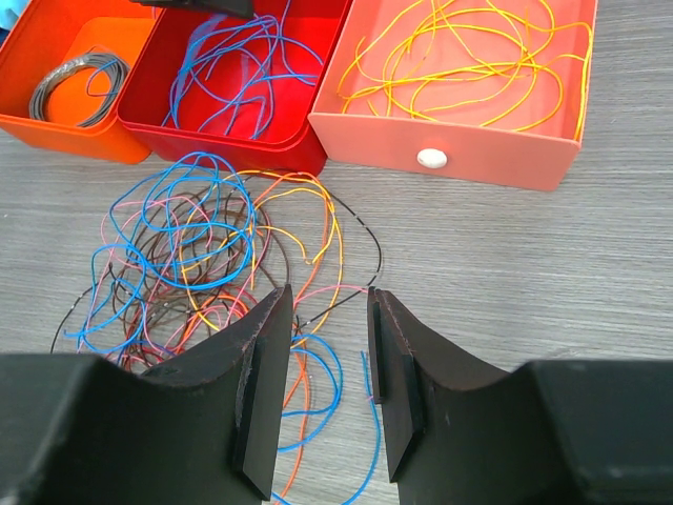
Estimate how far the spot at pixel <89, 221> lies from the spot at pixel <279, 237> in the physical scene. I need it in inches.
8.0 inches
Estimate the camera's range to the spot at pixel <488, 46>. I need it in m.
0.360 metres
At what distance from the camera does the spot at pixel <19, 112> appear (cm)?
45.2 centimetres
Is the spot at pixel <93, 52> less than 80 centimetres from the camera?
Yep
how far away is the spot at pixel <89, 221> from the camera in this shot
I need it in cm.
40.2 centimetres
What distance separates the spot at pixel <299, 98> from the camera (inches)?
15.3 inches
